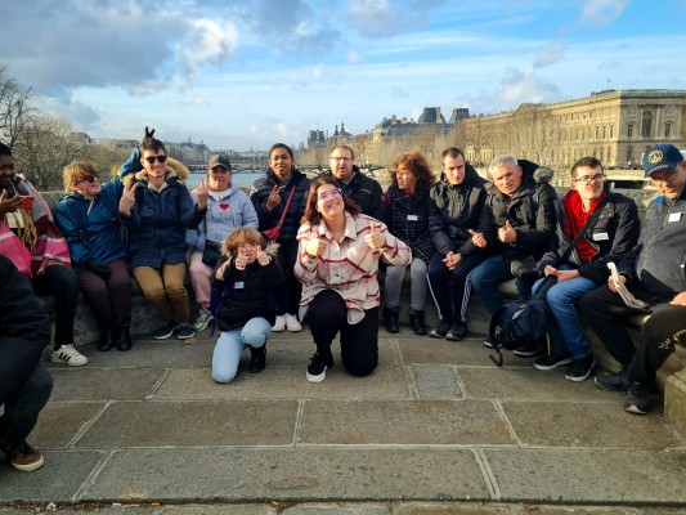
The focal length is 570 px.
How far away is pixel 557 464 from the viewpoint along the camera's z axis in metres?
3.04

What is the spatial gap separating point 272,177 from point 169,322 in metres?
1.88

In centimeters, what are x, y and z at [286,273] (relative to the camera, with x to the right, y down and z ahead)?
(-51, 14, 511)

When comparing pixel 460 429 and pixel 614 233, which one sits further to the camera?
pixel 614 233

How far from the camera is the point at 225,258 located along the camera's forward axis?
4.80 m

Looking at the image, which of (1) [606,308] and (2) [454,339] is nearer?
(1) [606,308]

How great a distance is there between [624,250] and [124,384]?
395 cm

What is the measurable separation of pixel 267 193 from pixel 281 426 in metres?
3.14

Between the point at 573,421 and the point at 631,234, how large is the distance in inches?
67.9

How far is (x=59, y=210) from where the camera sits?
5.12 m

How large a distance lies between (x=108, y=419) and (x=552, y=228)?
3873 millimetres

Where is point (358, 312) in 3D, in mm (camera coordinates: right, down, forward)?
(117, 417, 4362)

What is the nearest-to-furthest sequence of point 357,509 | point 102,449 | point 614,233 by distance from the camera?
point 357,509 < point 102,449 < point 614,233

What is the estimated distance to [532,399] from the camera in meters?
3.89

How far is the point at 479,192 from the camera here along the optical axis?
18.1ft

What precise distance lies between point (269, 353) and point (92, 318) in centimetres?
171

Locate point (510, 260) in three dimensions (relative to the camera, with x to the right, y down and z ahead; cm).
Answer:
(150, 3, 514)

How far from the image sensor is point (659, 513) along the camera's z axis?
8.73ft

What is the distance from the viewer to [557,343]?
448 cm

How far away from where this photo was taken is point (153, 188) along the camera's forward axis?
552cm

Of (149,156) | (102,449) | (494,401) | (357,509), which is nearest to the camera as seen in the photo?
(357,509)

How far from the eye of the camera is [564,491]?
2.78 meters

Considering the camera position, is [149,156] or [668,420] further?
[149,156]
